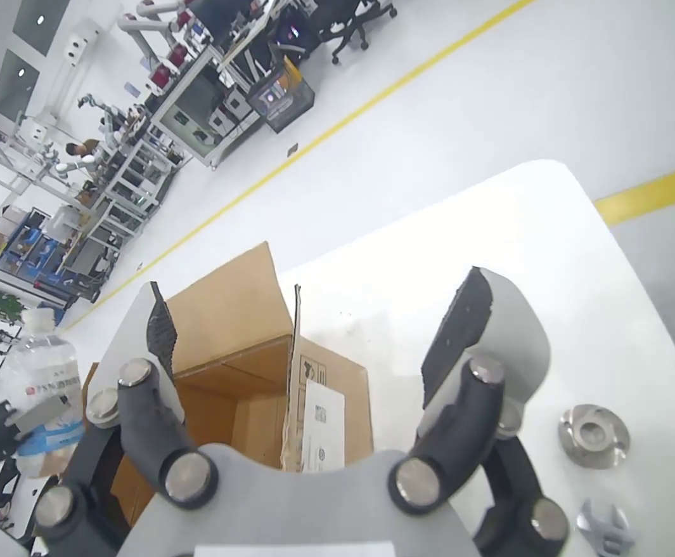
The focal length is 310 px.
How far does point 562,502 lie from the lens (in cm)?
27.7

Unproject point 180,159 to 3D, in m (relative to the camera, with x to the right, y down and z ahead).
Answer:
(-2.750, -2.067, 4.988)

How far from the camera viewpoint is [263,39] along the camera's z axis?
9.038 feet

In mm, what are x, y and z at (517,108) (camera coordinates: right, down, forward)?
(789, -743, 1328)

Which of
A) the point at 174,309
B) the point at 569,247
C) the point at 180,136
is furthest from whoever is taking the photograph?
the point at 180,136

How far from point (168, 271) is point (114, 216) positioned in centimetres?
268.2

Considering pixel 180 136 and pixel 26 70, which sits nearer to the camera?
pixel 180 136

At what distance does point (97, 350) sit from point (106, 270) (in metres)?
2.178

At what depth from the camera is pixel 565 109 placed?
3.896ft

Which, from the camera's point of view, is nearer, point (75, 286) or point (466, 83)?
point (466, 83)

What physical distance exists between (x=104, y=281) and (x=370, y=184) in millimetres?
5101

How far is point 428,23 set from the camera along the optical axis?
84.18 inches

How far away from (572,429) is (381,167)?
5.252 feet

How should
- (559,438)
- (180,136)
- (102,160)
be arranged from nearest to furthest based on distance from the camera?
1. (559,438)
2. (180,136)
3. (102,160)

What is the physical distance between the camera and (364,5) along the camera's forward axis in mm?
2693

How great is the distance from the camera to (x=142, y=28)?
2819 millimetres

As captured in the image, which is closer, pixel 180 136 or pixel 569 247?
pixel 569 247

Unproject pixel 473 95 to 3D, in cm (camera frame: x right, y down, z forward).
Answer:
(68.8, -92.5, 152.8)

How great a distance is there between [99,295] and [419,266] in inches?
216.91

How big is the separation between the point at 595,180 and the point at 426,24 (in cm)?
192.2

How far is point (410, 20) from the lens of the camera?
233.3cm

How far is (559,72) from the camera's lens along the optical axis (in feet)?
4.194

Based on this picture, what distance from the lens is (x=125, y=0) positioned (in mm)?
4161
